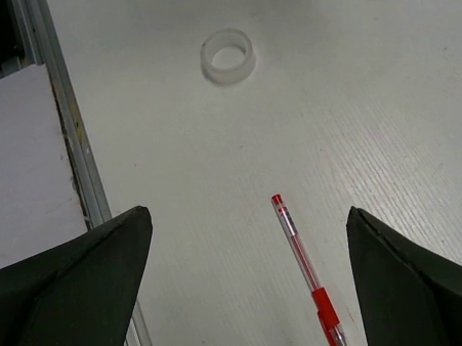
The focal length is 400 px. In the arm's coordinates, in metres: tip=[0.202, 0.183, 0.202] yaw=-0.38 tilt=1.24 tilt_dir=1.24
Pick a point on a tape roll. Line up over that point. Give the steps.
Tape roll: pixel (227, 38)
Spot straight below the gripper: (291, 272)
Error right in the image ≈ -0.057 m
Error up in the image ≈ 0.223 m
Image right, in the arm's axes = (cos(yaw), sin(yaw)) = (cos(-0.38), sin(-0.38)) = (0.929, -0.371)
Image up, in the arm's axes = (-sin(yaw), cos(yaw)) = (0.371, 0.929)
Move = error right × image right + error up × image up = -0.057 × (0.929, -0.371) + 0.223 × (0.371, 0.929) = (0.030, 0.228) m
New position = tip + move = (0.202, 0.183) + (0.030, 0.228) = (0.232, 0.411) m
Distance to move = √(0.030² + 0.228²) = 0.230 m
Lined up before the move (within 0.02 m)? 0.230 ≥ 0.02, so no
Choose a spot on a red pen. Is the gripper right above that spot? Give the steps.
Red pen: pixel (328, 315)
Spot straight below the gripper: (291, 272)
Error right in the image ≈ 0.029 m
Error up in the image ≈ -0.034 m
Image right, in the arm's axes = (cos(yaw), sin(yaw)) = (cos(-0.38), sin(-0.38)) = (0.929, -0.371)
Image up, in the arm's axes = (-sin(yaw), cos(yaw)) = (0.371, 0.929)
Move = error right × image right + error up × image up = 0.029 × (0.929, -0.371) + (-0.034) × (0.371, 0.929) = (0.014, -0.042) m
New position = tip + move = (0.202, 0.183) + (0.014, -0.042) = (0.216, 0.141) m
Distance to move = √(0.014² + (-0.042)²) = 0.044 m
Lined up (within 0.02 m)? 0.044 ≥ 0.02, so no
